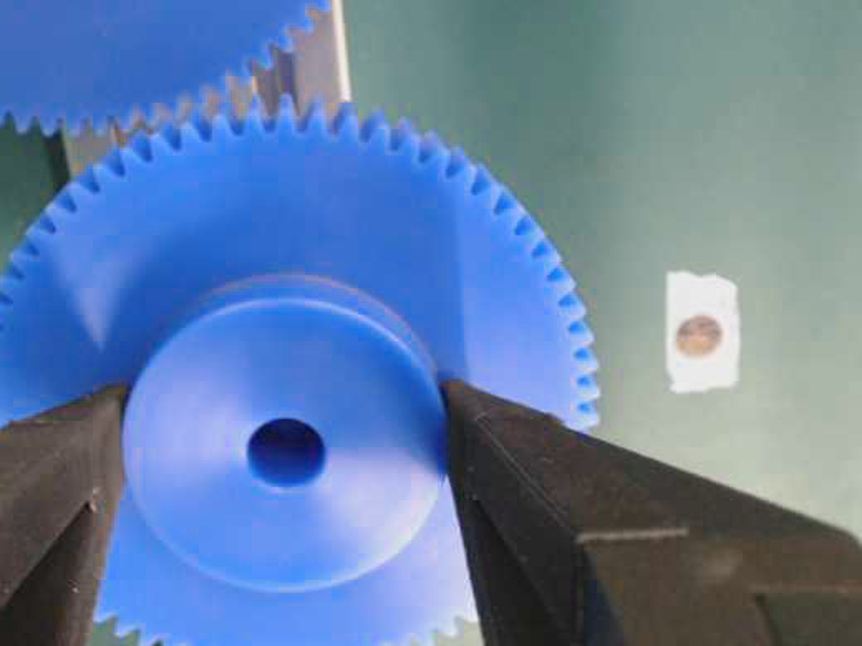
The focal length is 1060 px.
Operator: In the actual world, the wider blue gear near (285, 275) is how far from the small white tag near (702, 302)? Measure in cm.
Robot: ~14.6 centimeters
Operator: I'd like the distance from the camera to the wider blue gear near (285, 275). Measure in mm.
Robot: Depth: 161 millimeters.
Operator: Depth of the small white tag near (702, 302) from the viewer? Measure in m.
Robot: 0.266 meters from the camera.
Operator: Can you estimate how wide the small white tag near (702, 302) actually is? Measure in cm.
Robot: 1.9 centimeters wide.
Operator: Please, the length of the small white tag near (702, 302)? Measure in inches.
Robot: I'd put the small white tag near (702, 302) at 1.2 inches.
